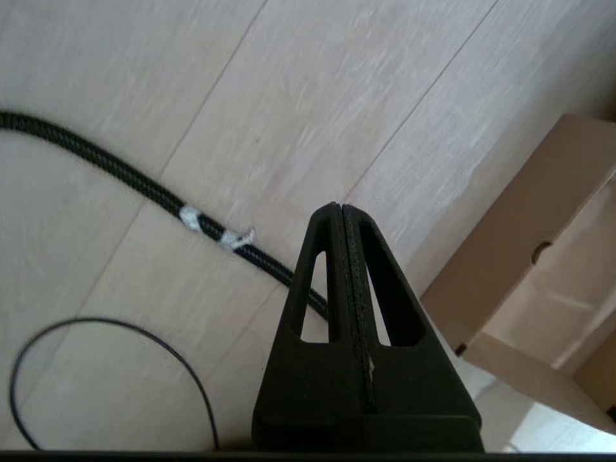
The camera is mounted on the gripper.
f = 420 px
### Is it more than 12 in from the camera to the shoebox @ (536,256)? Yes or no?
Yes.

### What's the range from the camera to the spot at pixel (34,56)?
17.3 in.

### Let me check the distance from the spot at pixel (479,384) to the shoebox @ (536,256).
12.7 in.

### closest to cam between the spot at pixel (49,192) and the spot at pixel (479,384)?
The spot at pixel (49,192).

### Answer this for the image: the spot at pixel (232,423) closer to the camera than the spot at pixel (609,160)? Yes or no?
No.

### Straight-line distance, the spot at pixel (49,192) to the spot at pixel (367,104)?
15.5 in.

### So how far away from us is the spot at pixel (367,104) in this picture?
19.4 in.

